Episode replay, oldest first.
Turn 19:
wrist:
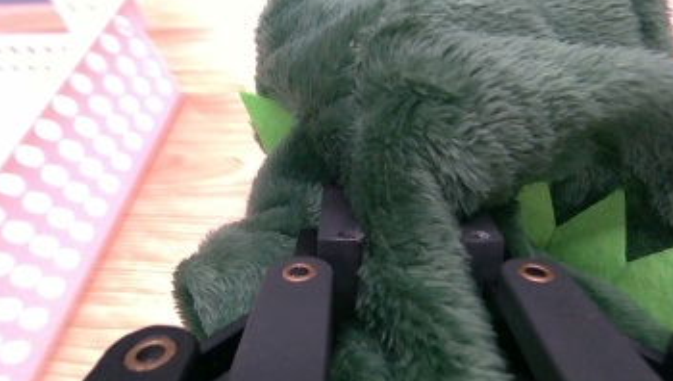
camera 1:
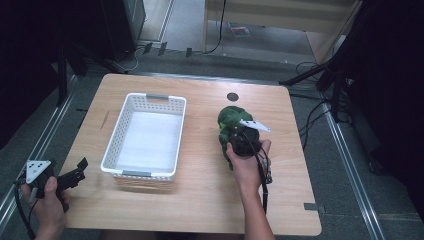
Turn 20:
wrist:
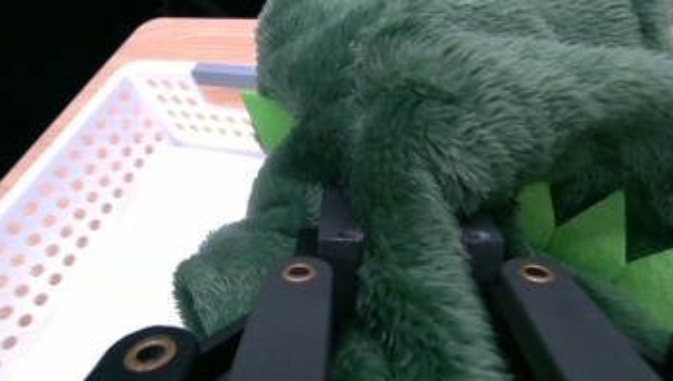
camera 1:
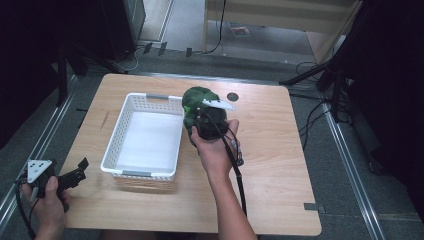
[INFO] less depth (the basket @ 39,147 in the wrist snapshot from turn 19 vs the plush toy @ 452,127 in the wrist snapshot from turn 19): plush toy
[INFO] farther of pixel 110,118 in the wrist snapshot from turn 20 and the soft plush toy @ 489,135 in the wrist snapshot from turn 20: pixel 110,118 in the wrist snapshot from turn 20
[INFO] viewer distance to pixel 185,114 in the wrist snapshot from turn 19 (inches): 11.3
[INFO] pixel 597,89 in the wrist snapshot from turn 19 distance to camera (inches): 2.9
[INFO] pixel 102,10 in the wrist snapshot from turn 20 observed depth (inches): 46.9
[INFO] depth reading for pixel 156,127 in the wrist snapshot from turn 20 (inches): 14.1
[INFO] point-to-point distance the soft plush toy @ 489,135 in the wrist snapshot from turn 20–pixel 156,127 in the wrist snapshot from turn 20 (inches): 13.3
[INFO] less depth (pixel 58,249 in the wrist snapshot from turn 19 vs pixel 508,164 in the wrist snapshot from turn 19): pixel 508,164 in the wrist snapshot from turn 19
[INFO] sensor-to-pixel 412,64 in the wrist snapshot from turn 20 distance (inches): 3.2
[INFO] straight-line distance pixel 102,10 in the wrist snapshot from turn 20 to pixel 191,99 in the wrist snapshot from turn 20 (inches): 43.5
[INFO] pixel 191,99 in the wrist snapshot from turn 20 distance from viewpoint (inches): 13.0
